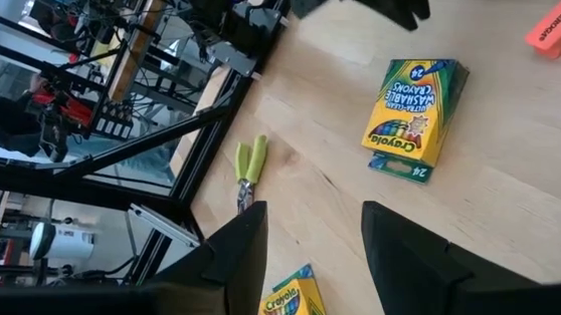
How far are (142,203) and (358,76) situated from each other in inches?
17.93

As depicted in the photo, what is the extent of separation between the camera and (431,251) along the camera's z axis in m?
0.070

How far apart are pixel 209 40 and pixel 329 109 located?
0.273m

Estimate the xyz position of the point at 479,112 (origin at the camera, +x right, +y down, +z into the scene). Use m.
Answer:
(0.178, -0.040, 0.288)

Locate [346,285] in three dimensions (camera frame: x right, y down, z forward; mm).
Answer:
(69, 135, 340)

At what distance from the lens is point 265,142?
20.52 inches

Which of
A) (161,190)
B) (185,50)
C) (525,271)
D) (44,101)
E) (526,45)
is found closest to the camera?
(525,271)

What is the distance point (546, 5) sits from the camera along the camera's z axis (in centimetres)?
27.0

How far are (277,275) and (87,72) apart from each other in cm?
209.3

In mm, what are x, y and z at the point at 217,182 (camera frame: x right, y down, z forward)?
(-117, 46, 609)

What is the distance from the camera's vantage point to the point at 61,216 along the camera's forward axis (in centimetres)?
458.4

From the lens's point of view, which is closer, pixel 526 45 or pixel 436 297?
pixel 436 297

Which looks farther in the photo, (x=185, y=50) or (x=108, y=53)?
(x=185, y=50)

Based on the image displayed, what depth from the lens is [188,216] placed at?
0.650 metres

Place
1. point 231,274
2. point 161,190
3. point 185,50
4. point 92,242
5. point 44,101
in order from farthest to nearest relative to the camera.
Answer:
point 92,242 → point 185,50 → point 44,101 → point 161,190 → point 231,274

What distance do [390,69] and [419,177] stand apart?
0.119 meters

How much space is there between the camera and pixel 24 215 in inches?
162.28

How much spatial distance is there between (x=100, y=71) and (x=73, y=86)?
0.229 meters

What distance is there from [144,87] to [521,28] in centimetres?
182.9

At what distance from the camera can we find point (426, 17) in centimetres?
32.0

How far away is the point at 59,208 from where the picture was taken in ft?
15.069

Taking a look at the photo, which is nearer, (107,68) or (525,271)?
(525,271)

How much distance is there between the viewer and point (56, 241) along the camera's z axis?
374.4 centimetres
